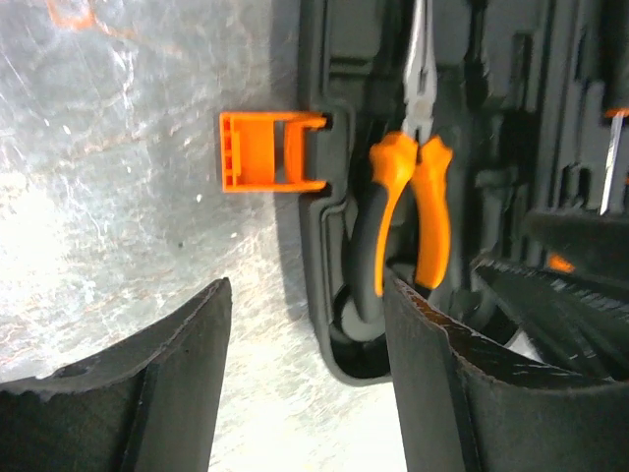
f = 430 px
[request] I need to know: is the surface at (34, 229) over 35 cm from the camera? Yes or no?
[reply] No
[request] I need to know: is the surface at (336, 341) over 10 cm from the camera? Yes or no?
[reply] Yes
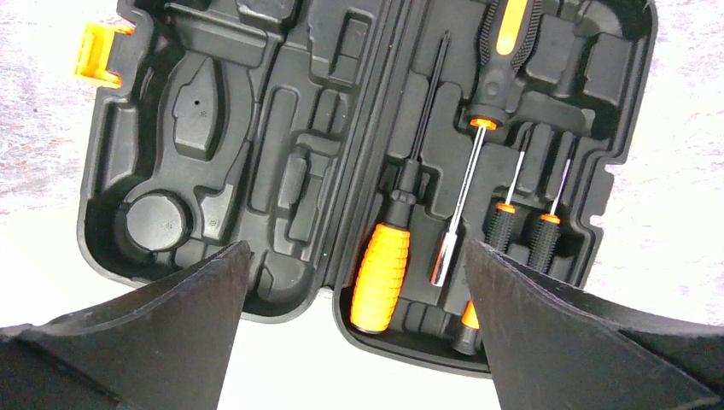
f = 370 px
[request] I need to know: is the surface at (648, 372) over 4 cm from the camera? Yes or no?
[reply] Yes
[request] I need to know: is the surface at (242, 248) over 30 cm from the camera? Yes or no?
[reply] No
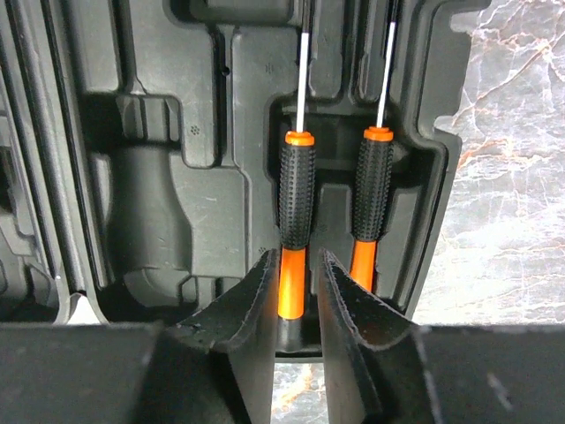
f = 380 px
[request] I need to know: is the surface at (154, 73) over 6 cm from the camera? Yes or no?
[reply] Yes
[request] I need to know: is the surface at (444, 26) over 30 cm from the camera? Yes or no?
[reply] No
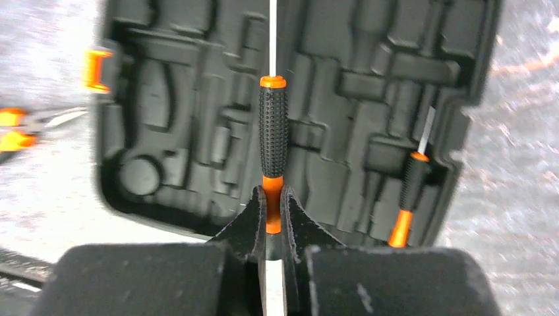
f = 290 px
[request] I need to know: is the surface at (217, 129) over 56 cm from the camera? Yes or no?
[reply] No
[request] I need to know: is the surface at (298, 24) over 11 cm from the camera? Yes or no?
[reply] Yes
